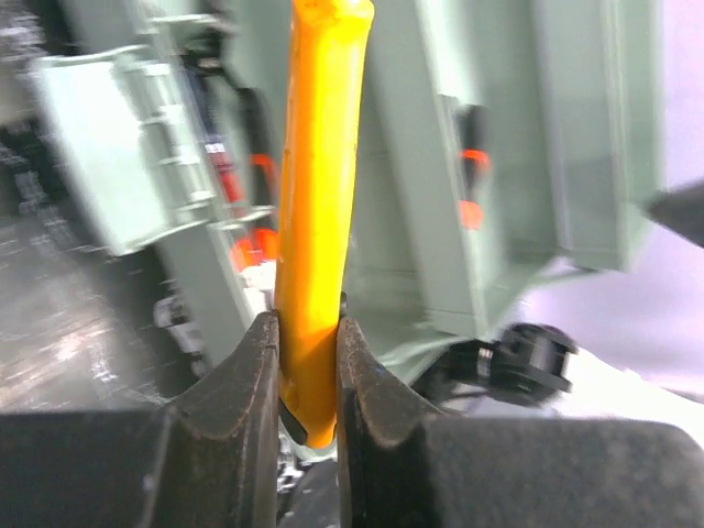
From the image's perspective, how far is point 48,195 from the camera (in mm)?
272

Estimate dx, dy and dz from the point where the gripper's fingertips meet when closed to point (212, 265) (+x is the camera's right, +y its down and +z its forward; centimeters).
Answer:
(-6.4, -1.8, 11.3)

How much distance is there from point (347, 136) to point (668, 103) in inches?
25.68

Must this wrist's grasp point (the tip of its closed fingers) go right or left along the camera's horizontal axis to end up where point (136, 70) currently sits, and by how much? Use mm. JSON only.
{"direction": "left", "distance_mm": 87}

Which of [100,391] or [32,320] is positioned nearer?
[32,320]

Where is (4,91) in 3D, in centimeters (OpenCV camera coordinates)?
(-19.8, -9.8, 25.4)

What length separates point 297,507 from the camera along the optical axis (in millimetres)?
431

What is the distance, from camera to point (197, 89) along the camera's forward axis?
12.74 inches

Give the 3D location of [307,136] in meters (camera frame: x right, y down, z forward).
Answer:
(-0.011, -0.032, 0.120)

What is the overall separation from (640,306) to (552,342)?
12.37 inches

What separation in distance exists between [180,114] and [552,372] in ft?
1.539

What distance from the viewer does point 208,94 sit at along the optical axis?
13.08 inches

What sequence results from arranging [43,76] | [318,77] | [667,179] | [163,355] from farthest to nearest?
[667,179]
[163,355]
[43,76]
[318,77]

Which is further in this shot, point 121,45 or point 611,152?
point 611,152

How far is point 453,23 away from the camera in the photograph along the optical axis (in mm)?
371

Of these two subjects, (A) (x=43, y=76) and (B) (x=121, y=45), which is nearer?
(A) (x=43, y=76)

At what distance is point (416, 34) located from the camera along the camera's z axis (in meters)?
0.289

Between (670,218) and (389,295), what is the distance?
246 mm

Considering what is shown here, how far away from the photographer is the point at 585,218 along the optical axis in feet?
1.300

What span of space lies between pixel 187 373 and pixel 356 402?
29.8cm

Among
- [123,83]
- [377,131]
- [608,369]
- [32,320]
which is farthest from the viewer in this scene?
[608,369]

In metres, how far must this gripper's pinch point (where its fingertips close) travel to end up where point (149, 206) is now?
0.126

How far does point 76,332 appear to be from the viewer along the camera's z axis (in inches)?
11.18

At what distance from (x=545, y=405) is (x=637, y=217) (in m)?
0.220

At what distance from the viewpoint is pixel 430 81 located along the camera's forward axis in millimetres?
295

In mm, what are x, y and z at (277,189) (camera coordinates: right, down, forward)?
(-60, -59, 375)

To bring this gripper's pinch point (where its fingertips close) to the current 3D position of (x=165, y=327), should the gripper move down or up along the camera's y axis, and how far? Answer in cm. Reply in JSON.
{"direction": "down", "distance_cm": 2.6}
